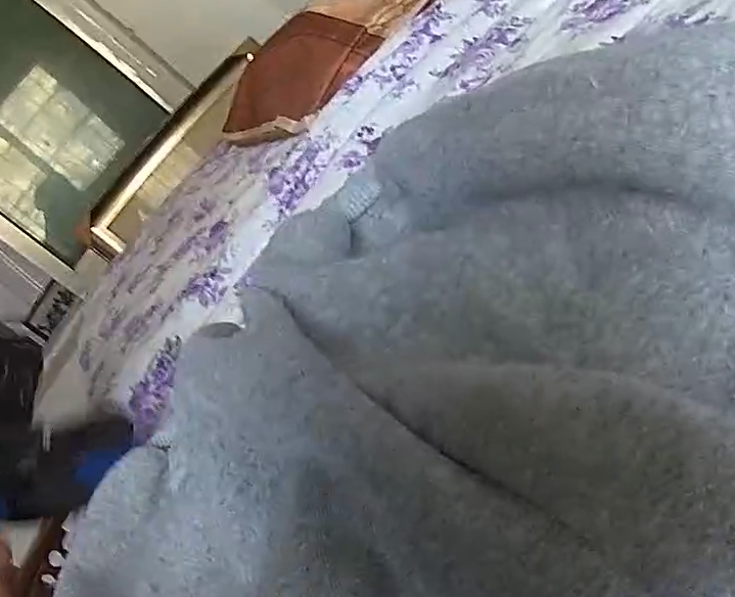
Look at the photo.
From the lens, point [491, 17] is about 0.43m away.
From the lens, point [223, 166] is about 0.80m away.
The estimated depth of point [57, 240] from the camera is 1.66m.
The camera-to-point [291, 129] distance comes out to 0.64m.
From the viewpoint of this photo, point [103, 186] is 1.67m away.
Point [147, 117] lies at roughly 1.63m from the camera.
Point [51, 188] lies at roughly 1.62m from the camera.
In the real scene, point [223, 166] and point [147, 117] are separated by 0.99m, point to point.
